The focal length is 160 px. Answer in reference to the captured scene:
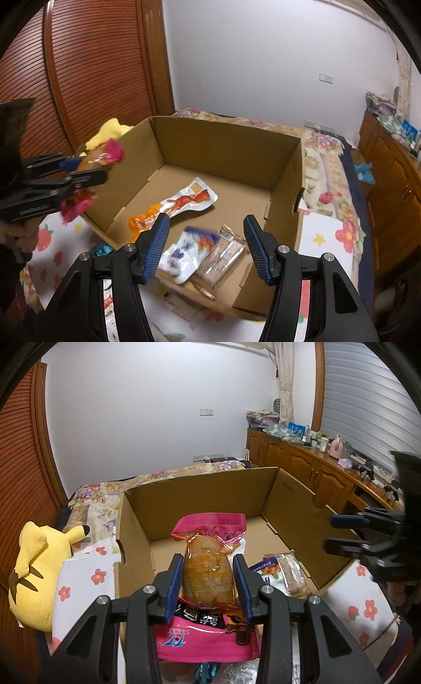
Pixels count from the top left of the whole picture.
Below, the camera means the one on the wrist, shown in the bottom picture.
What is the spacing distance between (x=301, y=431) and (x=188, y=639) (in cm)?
201.7

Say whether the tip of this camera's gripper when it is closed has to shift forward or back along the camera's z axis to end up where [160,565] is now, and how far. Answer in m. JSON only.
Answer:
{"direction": "forward", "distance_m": 0.138}

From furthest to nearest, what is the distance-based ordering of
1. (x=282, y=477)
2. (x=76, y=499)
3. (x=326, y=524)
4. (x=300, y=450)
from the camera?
(x=300, y=450), (x=76, y=499), (x=282, y=477), (x=326, y=524)

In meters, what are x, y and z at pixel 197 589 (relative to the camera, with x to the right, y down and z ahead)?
(-0.008, 0.047, 0.096)

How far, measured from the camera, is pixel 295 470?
1.39 m

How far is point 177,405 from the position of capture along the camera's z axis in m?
1.48

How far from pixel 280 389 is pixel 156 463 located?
1.83 meters

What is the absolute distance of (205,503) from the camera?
299 millimetres

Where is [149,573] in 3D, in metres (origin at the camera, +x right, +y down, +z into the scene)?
(-0.092, 0.088, 0.226)

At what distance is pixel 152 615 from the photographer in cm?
6.1

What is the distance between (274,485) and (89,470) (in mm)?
2049

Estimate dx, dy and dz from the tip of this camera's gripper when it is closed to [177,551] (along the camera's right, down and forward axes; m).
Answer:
(-0.059, 0.030, 0.163)

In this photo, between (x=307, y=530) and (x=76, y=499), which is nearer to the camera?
(x=307, y=530)

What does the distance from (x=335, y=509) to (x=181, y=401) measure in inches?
74.05

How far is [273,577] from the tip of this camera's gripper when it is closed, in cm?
15.2

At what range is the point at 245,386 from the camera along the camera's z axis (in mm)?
1521

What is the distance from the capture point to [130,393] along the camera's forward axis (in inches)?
46.48

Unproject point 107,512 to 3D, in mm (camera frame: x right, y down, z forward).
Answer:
(-596, -27, 814)

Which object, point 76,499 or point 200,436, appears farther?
point 200,436

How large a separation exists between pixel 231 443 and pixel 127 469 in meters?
1.38

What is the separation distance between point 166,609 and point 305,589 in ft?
0.80

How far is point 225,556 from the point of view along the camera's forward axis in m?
0.11

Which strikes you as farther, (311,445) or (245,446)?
(245,446)

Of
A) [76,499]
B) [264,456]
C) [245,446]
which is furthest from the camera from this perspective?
[245,446]

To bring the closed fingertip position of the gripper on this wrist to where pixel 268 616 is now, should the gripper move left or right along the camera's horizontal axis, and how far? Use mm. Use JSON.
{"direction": "right", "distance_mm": 27}

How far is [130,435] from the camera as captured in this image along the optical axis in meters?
1.50

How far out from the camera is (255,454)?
77.28 inches
